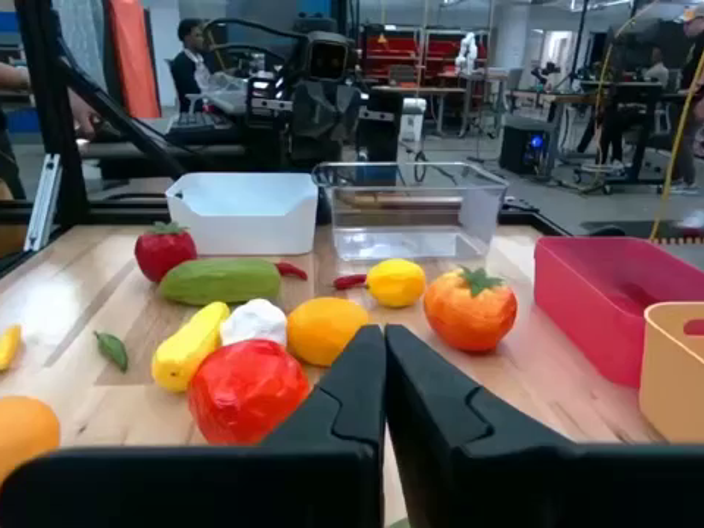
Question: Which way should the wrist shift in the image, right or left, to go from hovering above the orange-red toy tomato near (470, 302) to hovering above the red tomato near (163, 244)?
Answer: left

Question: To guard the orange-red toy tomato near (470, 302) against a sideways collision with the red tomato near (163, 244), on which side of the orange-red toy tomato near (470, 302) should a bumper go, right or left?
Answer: left

